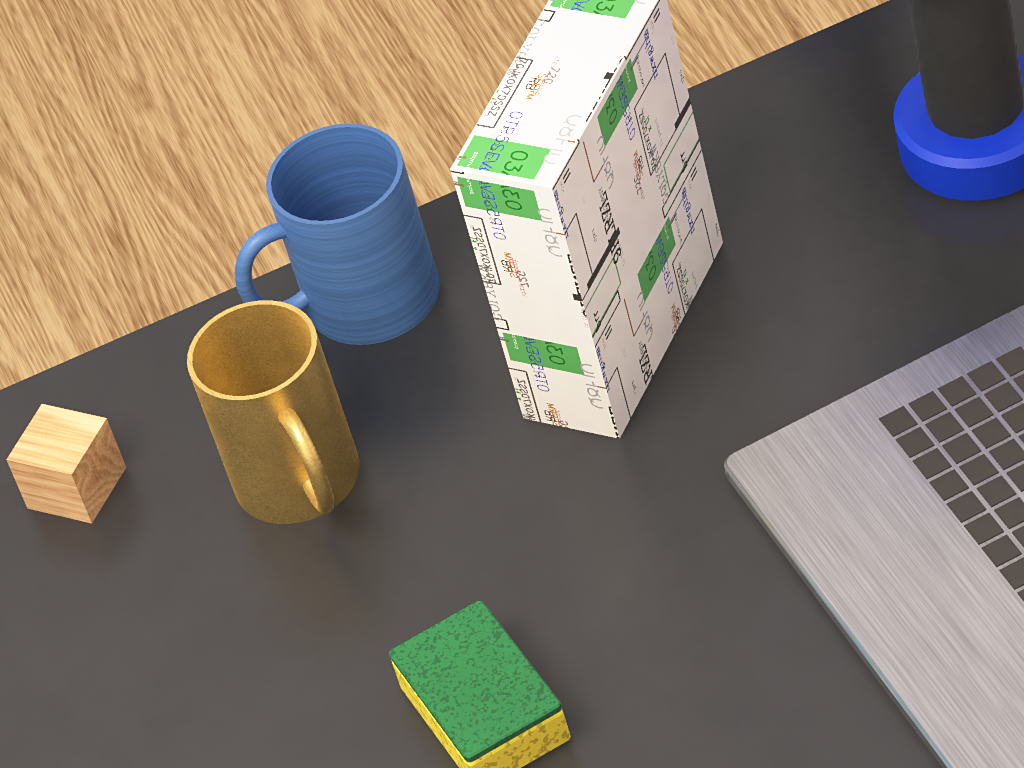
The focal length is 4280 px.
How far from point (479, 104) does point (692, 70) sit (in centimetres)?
19.0

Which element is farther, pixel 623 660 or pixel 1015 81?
pixel 1015 81

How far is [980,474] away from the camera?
2.357 m

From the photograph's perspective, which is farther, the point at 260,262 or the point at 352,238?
the point at 260,262

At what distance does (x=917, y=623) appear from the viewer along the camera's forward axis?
7.539 ft

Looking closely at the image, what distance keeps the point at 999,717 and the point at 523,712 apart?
252 mm

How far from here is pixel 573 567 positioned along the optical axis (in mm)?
2387

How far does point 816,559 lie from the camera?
2341mm

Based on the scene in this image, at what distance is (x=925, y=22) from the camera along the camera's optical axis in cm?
244.1

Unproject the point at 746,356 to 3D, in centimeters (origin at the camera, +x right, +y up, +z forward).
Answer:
(13.5, 1.6, 246.7)

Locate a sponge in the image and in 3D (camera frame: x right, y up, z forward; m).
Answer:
(479, 692), at (-0.017, -0.166, 2.299)

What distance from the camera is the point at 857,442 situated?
2391 mm

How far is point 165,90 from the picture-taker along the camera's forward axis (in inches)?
152.27

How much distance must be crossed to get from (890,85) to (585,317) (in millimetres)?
325

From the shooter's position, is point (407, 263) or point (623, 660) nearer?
point (623, 660)

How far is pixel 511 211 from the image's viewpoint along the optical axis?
2323 millimetres

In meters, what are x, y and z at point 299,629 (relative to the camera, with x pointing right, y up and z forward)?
(-0.119, -0.137, 2.396)

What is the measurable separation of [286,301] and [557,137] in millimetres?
277
